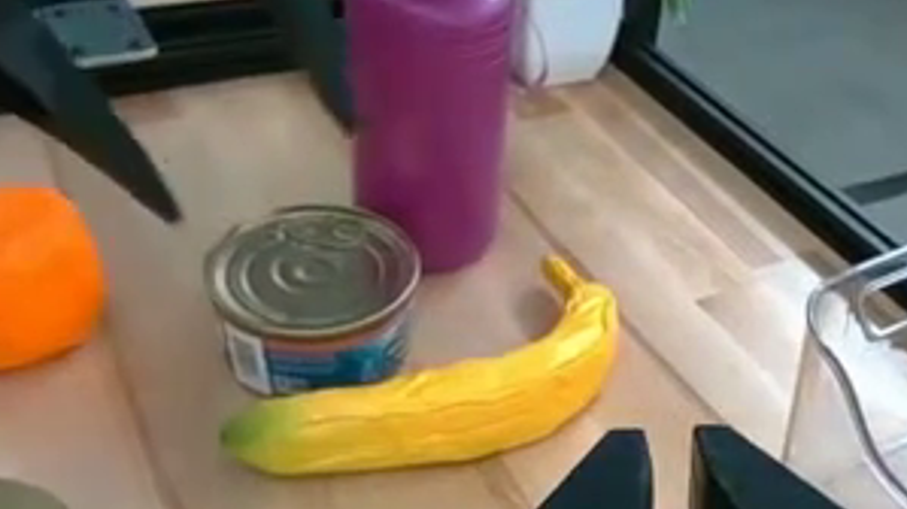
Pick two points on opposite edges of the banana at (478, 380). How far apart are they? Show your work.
True span ≈ 15.0 cm
Endpoints: (289, 475), (618, 311)
Span in the image = √((618 − 289)² + (475 − 311)²) = 368 px
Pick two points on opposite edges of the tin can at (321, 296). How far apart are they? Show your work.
True span ≈ 7.8 cm
Endpoints: (217, 310), (415, 284)
Span in the image = √((415 − 217)² + (310 − 284)²) = 200 px
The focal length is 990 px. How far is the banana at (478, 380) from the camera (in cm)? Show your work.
Distance from the camera = focal length × true span ÷ span in the image = 990 × 15.0 ÷ 368 = 40.4 cm
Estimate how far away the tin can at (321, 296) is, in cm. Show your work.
Distance from the camera = focal length × true span ÷ span in the image = 990 × 7.8 ÷ 200 = 38.6 cm
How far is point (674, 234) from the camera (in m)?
0.529
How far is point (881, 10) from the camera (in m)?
3.019
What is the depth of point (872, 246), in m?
0.518
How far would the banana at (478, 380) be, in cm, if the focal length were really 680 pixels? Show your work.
Distance from the camera = focal length × true span ÷ span in the image = 680 × 15.0 ÷ 368 = 27.7 cm
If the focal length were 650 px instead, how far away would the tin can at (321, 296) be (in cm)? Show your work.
Distance from the camera = focal length × true span ÷ span in the image = 650 × 7.8 ÷ 200 = 25.4 cm
